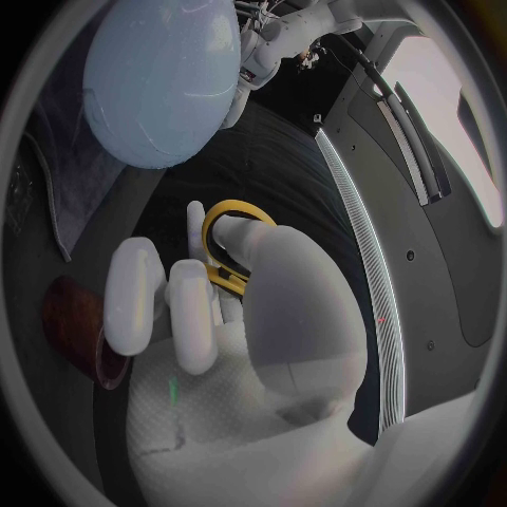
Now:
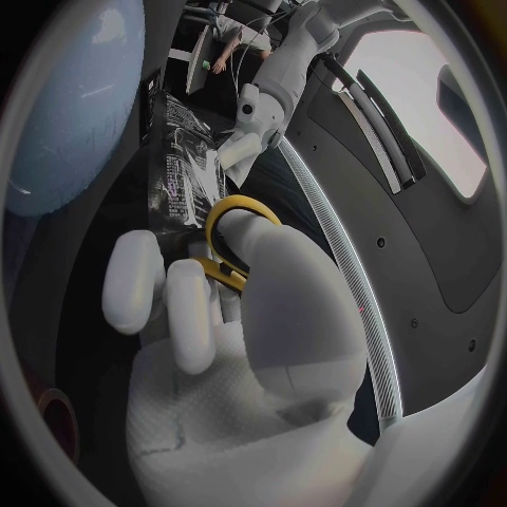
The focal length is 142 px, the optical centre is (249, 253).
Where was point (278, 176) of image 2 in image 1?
[315, 172]
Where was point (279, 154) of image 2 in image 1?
[317, 149]
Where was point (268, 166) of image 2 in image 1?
[306, 161]
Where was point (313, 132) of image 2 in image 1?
[352, 131]
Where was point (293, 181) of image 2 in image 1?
[329, 178]
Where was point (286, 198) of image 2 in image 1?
[322, 194]
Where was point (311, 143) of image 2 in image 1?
[349, 142]
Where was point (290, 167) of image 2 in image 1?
[328, 164]
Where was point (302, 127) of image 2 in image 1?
[342, 125]
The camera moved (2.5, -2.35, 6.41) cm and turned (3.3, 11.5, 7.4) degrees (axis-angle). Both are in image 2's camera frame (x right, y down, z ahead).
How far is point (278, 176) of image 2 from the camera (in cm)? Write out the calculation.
Same point in image 1: (315, 172)
Lens distortion: too large to triangulate
Depth ~ 166.8 cm
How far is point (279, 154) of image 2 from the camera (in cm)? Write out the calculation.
Same point in image 1: (317, 149)
Lens distortion: too large to triangulate
Depth ~ 219.0 cm
